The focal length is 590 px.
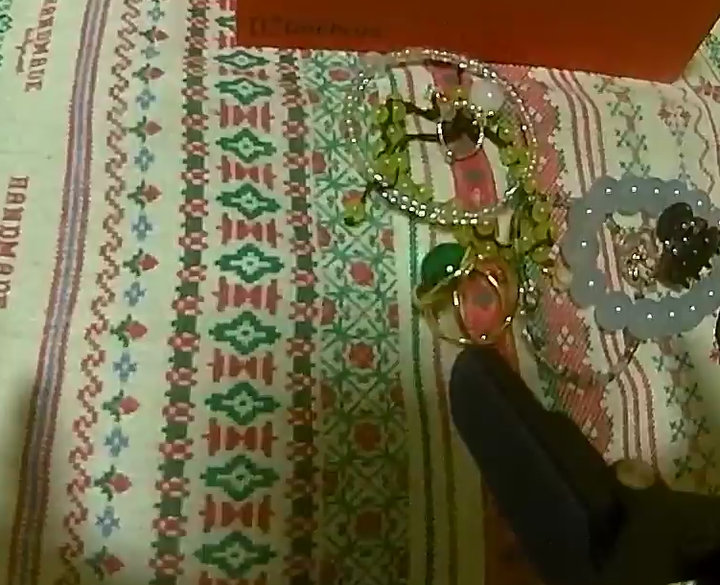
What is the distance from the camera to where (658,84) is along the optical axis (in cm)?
20.5

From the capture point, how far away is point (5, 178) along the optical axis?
0.144 meters

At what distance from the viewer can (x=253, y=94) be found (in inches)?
6.48

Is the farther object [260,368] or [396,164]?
[396,164]

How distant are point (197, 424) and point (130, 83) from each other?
10.0 centimetres

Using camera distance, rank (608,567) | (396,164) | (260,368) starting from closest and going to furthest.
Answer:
1. (608,567)
2. (260,368)
3. (396,164)

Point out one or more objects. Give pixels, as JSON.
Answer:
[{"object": "thin beaded ring", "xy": [356, 117]}, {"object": "green bead strand", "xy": [413, 148]}, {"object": "pale blue bead bracelet", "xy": [594, 291]}]

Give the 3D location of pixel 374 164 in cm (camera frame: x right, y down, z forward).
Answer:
(0.5, -3.6, 16.6)

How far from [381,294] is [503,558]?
78 millimetres

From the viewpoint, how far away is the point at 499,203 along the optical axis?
0.564 feet

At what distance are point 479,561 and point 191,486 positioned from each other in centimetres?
7.3

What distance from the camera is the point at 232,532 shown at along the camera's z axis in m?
0.123

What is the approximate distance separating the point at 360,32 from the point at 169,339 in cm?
11.0

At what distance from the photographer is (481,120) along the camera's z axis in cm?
17.7

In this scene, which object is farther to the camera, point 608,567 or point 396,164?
point 396,164

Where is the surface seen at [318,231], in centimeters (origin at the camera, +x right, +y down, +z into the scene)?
(-1.1, -1.6, 15.7)

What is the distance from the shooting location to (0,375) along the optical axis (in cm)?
12.7

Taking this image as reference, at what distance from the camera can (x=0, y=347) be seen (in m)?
0.129
